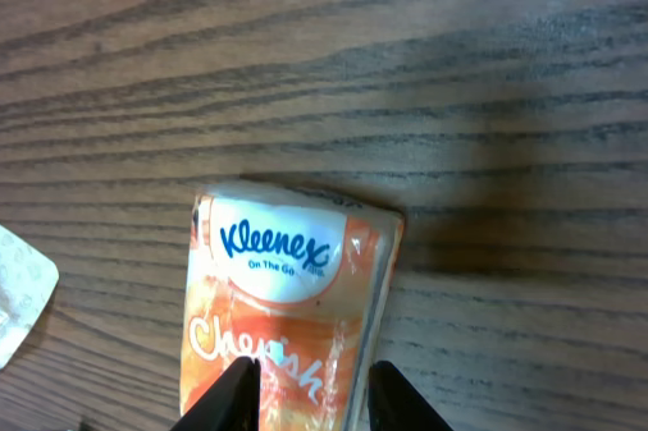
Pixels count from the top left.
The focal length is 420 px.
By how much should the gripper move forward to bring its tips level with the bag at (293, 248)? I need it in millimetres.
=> about 15 mm
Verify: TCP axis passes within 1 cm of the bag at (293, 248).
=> no
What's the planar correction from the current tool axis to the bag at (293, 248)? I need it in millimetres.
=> left by 6 mm, up by 26 mm
